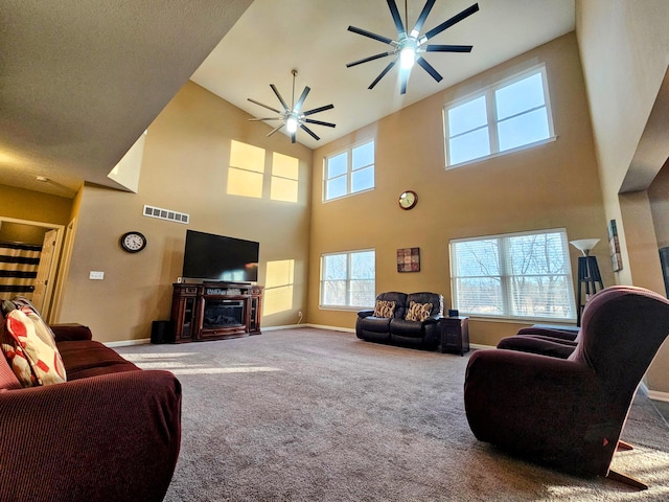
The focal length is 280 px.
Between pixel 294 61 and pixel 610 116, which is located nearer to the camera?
pixel 610 116

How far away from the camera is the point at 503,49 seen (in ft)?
16.7

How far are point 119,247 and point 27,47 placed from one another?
3.52 meters

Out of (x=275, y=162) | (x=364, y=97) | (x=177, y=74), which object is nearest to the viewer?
(x=177, y=74)

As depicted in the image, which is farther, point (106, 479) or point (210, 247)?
point (210, 247)

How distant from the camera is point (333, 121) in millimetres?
7277

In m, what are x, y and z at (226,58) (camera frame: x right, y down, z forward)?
(-2.08, -3.70, 5.40)

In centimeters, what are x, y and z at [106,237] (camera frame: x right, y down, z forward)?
(-397, -23, 489)

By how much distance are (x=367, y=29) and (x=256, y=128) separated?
3.61 metres

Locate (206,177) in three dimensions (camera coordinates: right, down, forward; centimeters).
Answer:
(-284, -163, 624)

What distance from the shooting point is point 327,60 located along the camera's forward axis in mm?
5367

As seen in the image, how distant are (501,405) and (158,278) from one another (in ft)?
18.8

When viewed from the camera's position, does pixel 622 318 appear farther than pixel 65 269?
No

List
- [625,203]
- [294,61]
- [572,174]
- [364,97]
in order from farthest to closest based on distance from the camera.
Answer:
[364,97] > [294,61] > [572,174] > [625,203]

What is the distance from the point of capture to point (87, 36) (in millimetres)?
2113

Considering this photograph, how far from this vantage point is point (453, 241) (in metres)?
5.46

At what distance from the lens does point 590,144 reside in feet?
14.3

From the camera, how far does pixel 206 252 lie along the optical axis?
5738 millimetres

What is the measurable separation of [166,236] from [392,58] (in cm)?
552

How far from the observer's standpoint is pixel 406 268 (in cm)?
600

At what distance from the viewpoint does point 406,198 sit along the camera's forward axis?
6.26m

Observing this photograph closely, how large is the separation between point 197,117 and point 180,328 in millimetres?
4481

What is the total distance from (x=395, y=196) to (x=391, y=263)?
1.55m
